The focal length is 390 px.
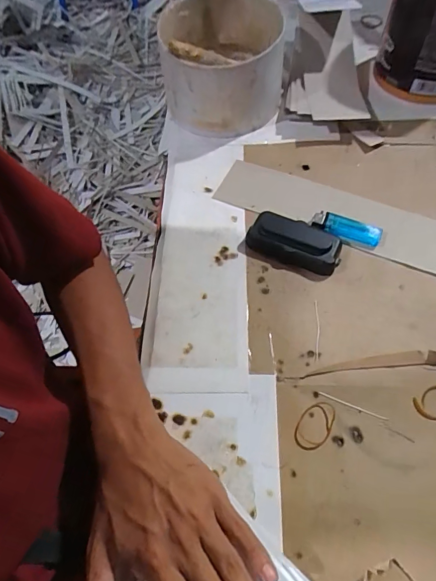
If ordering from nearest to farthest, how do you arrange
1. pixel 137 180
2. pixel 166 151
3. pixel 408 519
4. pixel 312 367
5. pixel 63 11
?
pixel 408 519 < pixel 312 367 < pixel 166 151 < pixel 137 180 < pixel 63 11

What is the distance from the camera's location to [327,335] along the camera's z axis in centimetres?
40.9

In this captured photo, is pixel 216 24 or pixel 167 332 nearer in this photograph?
pixel 167 332

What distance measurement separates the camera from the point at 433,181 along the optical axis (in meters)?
0.509

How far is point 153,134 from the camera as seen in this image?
4.933ft

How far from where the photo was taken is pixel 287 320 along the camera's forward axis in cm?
41.5

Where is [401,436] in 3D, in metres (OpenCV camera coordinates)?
(0.170, 0.136, 0.357)

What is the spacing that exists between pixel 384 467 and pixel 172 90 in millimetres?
523

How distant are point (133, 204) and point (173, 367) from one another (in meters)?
1.095

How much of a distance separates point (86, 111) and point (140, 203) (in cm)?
44.2

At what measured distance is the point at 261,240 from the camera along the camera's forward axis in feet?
1.493

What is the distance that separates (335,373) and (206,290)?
16.4cm

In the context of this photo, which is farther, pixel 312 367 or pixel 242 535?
pixel 312 367

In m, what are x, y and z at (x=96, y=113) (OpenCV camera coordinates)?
(-0.461, -0.673, 1.498)

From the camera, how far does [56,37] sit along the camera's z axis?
1.710 m

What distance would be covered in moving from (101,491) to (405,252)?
0.399 m

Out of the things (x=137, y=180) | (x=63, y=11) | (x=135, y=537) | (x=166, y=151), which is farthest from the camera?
(x=63, y=11)

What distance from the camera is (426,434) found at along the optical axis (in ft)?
1.172

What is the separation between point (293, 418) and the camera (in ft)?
1.211

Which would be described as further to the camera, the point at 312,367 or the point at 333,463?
the point at 312,367

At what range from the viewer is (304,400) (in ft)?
1.240

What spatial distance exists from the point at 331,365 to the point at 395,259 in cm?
15.5

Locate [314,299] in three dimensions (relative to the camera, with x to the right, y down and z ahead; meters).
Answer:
(0.106, 0.010, 0.430)
